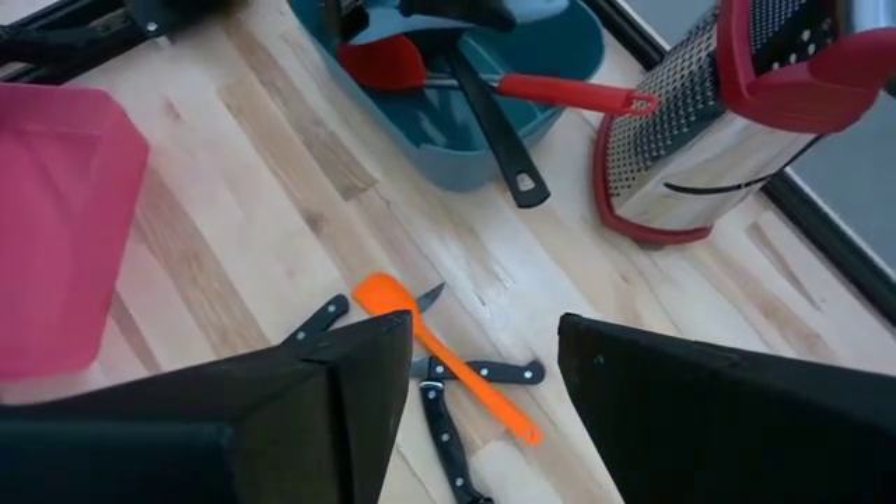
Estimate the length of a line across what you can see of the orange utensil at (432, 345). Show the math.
True size ≈ 20.4 cm
Edges: (366, 279), (529, 443)
Size in the image = √((529 - 366)² + (443 - 279)²) = 231 px
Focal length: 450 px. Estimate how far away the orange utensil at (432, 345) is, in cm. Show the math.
Depth = focal length × true size / size in the image = 450 × 20.4 / 231 = 39.7 cm
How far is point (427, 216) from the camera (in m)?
0.45
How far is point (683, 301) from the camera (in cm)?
43.8
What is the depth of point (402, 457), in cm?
39.1
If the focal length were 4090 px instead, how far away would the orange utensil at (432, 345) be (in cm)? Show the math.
Depth = focal length × true size / size in the image = 4090 × 20.4 / 231 = 361.2 cm
